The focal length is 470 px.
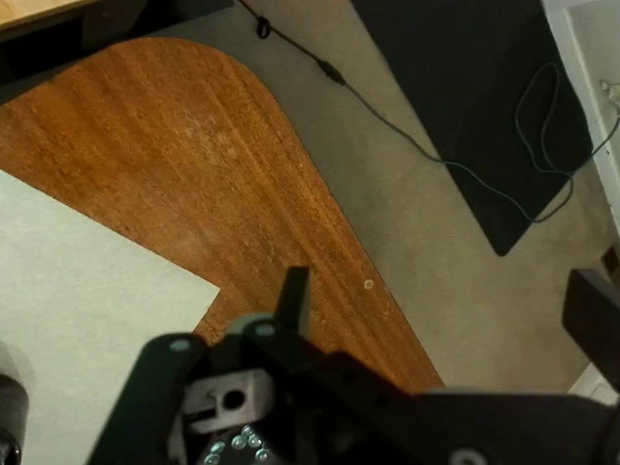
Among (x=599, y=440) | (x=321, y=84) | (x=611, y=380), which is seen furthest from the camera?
(x=321, y=84)

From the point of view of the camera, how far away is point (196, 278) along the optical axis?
563 millimetres

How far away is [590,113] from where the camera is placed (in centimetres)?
188.4

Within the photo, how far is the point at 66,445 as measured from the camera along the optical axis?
0.537 m

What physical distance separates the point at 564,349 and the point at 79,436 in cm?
224.5

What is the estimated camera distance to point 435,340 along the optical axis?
1796 millimetres

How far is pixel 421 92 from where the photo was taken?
1.527 meters

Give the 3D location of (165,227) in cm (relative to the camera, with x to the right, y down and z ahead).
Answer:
(-15.9, -0.5, 53.9)

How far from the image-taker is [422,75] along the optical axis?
1.515 metres

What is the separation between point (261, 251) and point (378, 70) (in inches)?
40.75

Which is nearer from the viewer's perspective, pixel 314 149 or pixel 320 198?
pixel 320 198

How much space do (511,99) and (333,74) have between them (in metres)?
0.746

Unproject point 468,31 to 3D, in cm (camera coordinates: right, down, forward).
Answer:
(53.0, -67.3, 155.3)

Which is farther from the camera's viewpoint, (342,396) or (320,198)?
(320,198)

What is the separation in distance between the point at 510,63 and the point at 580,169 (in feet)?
2.096

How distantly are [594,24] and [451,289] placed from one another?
108.6 centimetres

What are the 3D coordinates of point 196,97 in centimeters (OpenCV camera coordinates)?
(-12.2, -14.6, 52.5)

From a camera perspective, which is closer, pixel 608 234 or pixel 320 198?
pixel 320 198

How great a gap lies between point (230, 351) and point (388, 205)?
1483mm

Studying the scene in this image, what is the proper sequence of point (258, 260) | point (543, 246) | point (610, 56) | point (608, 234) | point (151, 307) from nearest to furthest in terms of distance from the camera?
point (151, 307) → point (258, 260) → point (610, 56) → point (543, 246) → point (608, 234)

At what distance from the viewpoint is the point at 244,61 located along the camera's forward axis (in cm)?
127.1

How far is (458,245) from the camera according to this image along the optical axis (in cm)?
174.6

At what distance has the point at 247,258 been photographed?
58.6cm
